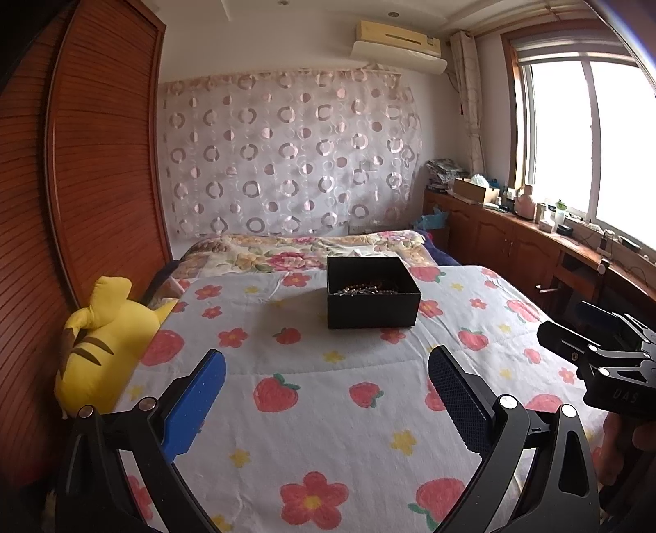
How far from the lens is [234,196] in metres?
1.97

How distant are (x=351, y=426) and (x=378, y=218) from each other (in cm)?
220.4

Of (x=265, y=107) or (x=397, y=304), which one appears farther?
(x=265, y=107)

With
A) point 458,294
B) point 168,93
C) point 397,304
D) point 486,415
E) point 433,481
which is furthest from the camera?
point 168,93

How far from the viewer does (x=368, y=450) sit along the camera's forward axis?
0.19m

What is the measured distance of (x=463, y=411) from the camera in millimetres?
73

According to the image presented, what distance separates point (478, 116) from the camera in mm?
1595

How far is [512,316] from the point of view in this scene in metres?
0.36

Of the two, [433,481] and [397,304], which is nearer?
[433,481]

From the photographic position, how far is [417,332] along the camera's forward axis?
0.34m

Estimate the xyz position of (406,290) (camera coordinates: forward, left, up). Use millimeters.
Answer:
(381, -123, -17)

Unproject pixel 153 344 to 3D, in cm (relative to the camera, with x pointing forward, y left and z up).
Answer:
(29.8, 25.7, -9.7)

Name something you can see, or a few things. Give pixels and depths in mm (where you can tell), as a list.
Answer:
- black open box [372, 303]: 329 mm
- yellow plush toy [103, 348]
- wooden wardrobe [82, 184]

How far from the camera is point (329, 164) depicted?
1990mm

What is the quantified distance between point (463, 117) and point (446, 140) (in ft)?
1.05

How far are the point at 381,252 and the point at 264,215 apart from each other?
47.03 inches

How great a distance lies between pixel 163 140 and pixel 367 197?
1.93 metres

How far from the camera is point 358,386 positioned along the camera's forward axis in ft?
0.85
